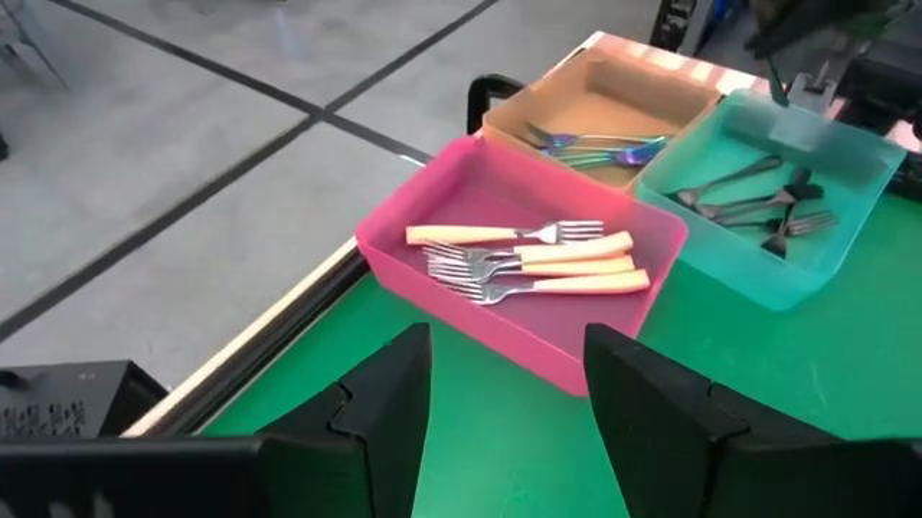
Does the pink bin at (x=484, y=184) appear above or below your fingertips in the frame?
Above.
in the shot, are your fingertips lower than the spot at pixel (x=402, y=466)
No.
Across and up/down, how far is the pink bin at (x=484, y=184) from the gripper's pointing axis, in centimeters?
1.0 cm to the right, 4.4 cm down.
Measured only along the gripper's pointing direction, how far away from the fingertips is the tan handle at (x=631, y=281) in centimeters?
31.6 cm.
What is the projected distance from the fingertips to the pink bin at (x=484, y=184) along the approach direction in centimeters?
44.6 cm.
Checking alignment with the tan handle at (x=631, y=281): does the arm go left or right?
Right.
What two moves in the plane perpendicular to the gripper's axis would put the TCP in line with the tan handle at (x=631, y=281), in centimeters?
14.7 cm to the right, 11.2 cm down.
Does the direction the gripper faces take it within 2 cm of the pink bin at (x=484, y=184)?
No.
